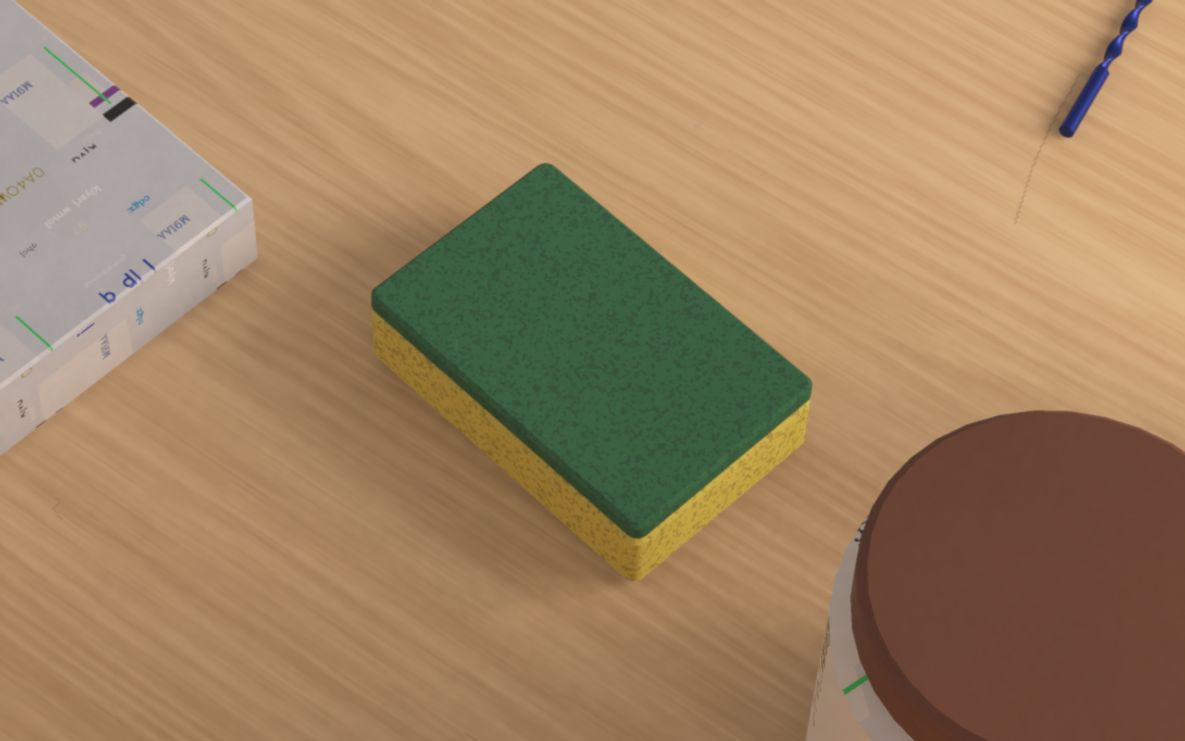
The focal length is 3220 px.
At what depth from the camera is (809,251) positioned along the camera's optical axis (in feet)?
2.594

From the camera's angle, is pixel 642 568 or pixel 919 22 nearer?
pixel 642 568

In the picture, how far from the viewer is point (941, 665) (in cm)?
60.5

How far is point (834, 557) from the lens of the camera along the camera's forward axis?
742 mm

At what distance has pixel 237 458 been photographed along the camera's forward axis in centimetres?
75.2

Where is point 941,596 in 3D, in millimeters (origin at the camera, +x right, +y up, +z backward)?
(67, -43, -613)

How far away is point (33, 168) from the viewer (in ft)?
2.515

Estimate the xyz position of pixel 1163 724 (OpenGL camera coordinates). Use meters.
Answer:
(0.106, -0.066, -0.599)

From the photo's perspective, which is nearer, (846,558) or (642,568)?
(846,558)

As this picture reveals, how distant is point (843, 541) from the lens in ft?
2.441

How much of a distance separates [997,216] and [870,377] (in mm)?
59

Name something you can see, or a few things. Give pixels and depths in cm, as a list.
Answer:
- sponge [590, 369]: 73.8 cm

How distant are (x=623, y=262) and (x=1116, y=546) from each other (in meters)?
0.174

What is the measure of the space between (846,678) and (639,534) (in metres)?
0.104

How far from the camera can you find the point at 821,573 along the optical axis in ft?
2.424

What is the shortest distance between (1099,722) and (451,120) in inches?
10.98

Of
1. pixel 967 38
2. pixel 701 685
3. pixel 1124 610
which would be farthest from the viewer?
pixel 967 38

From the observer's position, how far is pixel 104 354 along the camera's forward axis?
0.757 metres
